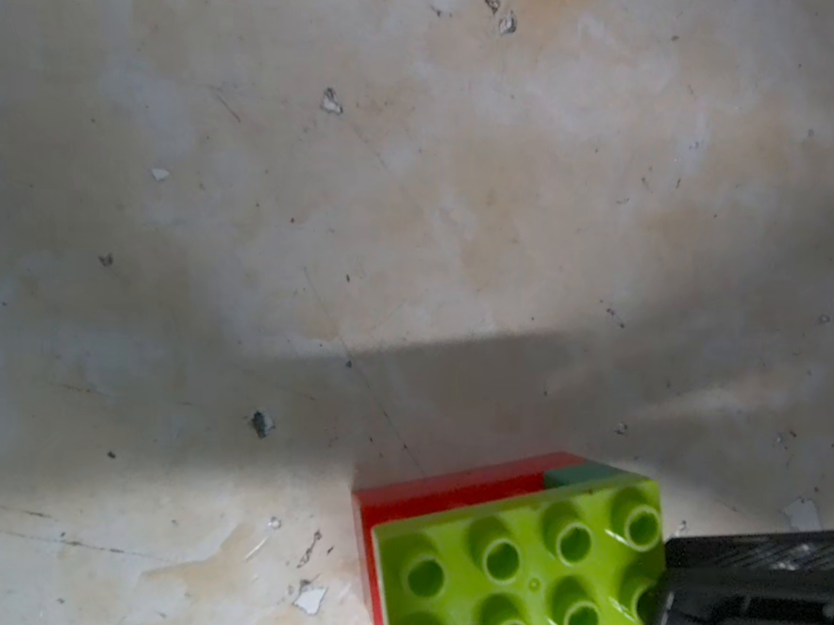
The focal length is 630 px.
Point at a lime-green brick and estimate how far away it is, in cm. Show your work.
Position in the image: (536, 567)
Endpoints: (385, 607), (663, 548)
Size in the image = sqrt((663 - 385)**2 + (607 - 548)**2) = 284 px
Real size ~ 6.3 cm
Depth = focal length * real size / size in the image = 630 * 6.3 / 284 = 14.0 cm
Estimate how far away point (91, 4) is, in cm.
15.3
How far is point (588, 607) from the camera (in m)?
0.140
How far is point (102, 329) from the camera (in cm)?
15.5
